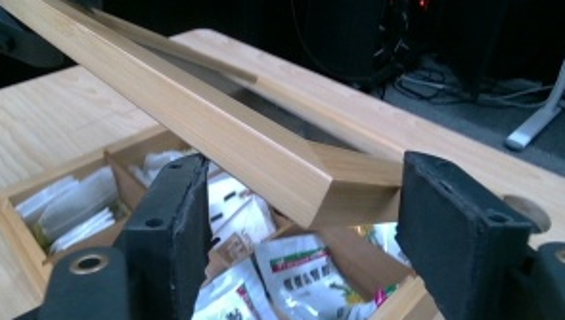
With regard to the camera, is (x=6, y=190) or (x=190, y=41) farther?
(x=190, y=41)

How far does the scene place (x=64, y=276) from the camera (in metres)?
0.060

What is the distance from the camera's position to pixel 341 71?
1756 mm

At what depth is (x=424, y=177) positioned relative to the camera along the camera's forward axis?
8.9cm

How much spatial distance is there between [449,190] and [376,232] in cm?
19.6

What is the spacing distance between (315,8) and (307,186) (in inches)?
64.84

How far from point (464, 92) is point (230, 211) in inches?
75.19

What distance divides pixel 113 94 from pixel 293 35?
1299 mm

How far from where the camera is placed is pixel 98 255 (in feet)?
0.215

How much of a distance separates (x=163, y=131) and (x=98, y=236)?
0.368 ft

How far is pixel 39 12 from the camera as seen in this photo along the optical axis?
16.8 centimetres

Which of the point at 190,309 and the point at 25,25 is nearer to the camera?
the point at 190,309

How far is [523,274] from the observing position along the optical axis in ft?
0.226

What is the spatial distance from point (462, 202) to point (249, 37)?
1.666 m

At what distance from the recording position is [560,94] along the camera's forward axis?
172.3cm

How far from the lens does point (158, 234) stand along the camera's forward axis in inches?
2.67

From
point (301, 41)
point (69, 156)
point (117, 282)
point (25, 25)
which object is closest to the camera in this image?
point (117, 282)

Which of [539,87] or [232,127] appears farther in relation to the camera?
[539,87]

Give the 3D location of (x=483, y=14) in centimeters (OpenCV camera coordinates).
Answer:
(77.3, -56.2, 161.2)

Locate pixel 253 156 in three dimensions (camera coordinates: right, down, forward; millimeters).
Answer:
(-6, -1, 92)

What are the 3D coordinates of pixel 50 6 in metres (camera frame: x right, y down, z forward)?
(-0.094, -0.062, 0.164)

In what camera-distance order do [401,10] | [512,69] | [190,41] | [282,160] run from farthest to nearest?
[512,69] → [401,10] → [190,41] → [282,160]

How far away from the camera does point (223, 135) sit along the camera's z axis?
0.097m
